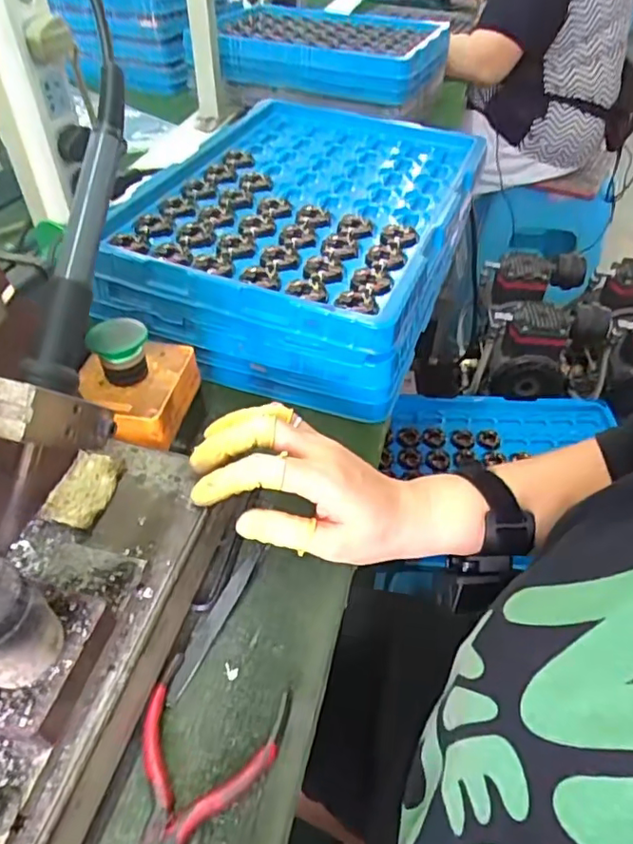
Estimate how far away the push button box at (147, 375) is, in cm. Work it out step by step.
Edge pixels: (86, 340), (198, 392)
Real size: about 8.4 cm
Size in the image = sqrt((198 - 86)^2 + (392 - 340)^2) = 123 px
Focal length: about 570 px
Distance = focal length * real size / size in the image = 570 * 8.4 / 123 = 38.9 cm
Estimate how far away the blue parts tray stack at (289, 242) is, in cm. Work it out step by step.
Edge pixels: (111, 206), (440, 290)
Real size: about 33.4 cm
Size in the image = sqrt((440 - 111)^2 + (290 - 206)^2) = 340 px
Distance = focal length * real size / size in the image = 570 * 33.4 / 340 = 56.0 cm
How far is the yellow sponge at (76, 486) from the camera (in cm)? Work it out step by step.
Edge pixels: (107, 454), (64, 525)
Real size: about 4.9 cm
Size in the image = sqrt((107 - 64)^2 + (525 - 454)^2) = 83 px
Distance = focal length * real size / size in the image = 570 * 4.9 / 83 = 33.7 cm
